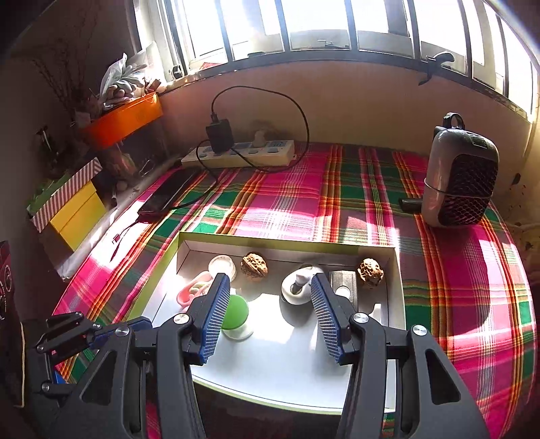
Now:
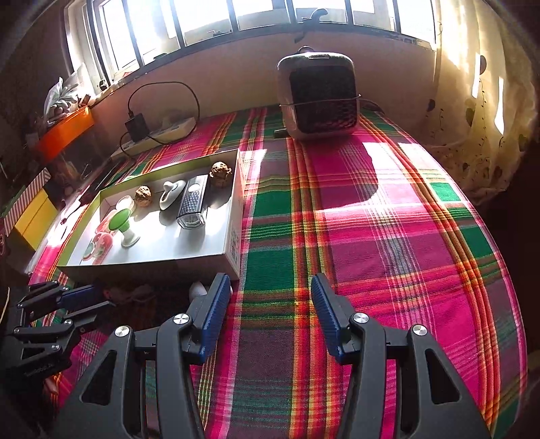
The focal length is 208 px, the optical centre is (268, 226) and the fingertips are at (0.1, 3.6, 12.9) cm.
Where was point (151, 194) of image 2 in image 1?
[267, 268]
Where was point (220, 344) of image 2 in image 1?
out of view
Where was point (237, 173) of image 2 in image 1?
[396, 284]
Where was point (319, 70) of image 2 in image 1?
[479, 161]
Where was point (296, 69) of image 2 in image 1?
[461, 154]
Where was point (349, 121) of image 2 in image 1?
[478, 218]
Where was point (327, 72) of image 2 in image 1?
[483, 166]
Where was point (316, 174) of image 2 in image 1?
[449, 287]
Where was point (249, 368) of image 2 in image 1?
out of view
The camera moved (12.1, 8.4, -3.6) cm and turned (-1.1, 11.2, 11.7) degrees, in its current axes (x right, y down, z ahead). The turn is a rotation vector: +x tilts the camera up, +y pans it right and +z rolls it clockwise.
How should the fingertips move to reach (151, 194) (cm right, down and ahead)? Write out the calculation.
In image 1: (267, 268)
Lens distortion: too large to triangulate
Depth ≈ 24.1 cm
Right of the camera ≈ -15.5 cm
Down from the camera ≈ -4.3 cm
From the fingertips = (right, down, depth) − fingertips = (-15.5, -4.3, 24.1) − (0.1, 3.6, 12.9) = (-15.6, -7.9, 11.2) cm
Would the fingertips close on that exact spot? no
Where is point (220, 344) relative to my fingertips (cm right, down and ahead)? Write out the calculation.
In image 1: out of view, so can't triangulate
Depth ≈ 12.3 cm
Right of the camera ≈ -3.3 cm
Down from the camera ≈ 8.1 cm
From the fingertips = (right, down, depth) − fingertips = (-3.3, 8.1, 12.3) − (0.1, 3.6, 12.9) = (-3.4, 4.5, -0.6) cm
Would the fingertips close on that exact spot? no
